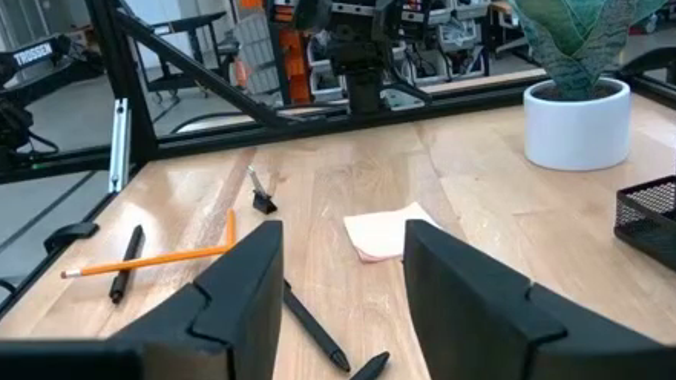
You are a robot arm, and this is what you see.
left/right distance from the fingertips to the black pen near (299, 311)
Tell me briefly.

I'd say 0.6 centimeters to the left.

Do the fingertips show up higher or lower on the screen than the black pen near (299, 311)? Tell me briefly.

The fingertips are higher in the photo.

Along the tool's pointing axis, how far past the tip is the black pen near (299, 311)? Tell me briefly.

Looks like 20.6 centimeters.

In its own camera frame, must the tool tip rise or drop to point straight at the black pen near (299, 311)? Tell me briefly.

Nudge it down.

